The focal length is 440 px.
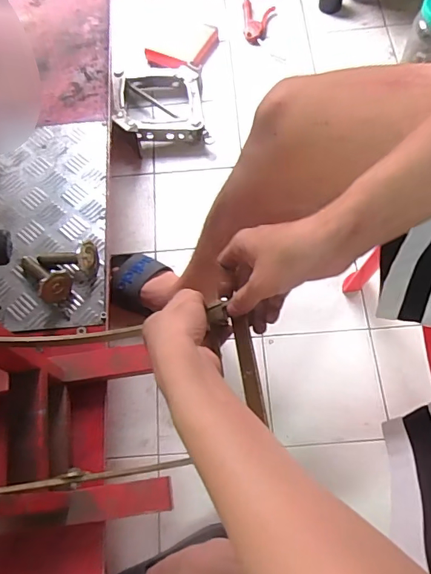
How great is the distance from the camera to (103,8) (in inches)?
36.20

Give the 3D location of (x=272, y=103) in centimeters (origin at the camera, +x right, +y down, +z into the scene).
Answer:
(5.1, -16.2, 40.3)

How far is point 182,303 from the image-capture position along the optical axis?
1.156ft

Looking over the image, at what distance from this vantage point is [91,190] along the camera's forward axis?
749mm

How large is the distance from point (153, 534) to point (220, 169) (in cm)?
72.8

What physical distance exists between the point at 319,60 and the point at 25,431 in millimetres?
1053

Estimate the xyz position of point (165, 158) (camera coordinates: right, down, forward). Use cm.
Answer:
(-10.9, -27.9, 98.8)

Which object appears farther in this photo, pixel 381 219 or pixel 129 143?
pixel 129 143

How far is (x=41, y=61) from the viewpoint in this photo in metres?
0.855

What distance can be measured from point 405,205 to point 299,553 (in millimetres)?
241

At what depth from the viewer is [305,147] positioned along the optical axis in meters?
0.389

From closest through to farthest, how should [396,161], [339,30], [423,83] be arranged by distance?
[396,161], [423,83], [339,30]

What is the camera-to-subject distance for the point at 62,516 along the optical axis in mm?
504

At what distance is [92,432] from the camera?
1.964ft

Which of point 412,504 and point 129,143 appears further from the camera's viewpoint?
point 129,143

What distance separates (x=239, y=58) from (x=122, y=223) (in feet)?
1.773

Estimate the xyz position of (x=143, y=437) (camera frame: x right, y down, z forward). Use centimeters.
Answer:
(-12.4, 25.8, 74.4)

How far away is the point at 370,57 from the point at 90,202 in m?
0.796

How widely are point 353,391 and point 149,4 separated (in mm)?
1110

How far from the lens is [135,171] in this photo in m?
0.980

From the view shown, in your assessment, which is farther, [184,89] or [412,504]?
[184,89]

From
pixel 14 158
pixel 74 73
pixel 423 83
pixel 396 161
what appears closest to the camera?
pixel 396 161

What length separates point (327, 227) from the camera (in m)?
0.334
